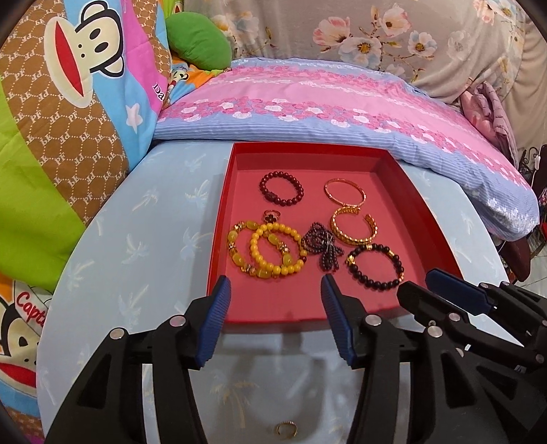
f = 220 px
[request] Is the point at (136, 256) less than 20in from the camera? Yes or no?
[reply] yes
[request] Is the point at (267, 187) less than 6.7in from the camera? Yes or no?
[reply] no
[request] Is the point at (270, 304) less than 20in from the camera? Yes or no?
[reply] yes
[request] Is the point at (272, 354) less than 3.4in from the camera? Yes or no?
[reply] no
[request] Is the point at (398, 229) less than 4in from the camera? Yes or no?
[reply] no
[request] Is the point at (215, 156) less than 6in from the camera? Yes or no?
[reply] no
[request] How far into the scene is the point at (375, 155), counting from the camera? (Unit: inches)
[reply] 12.0in
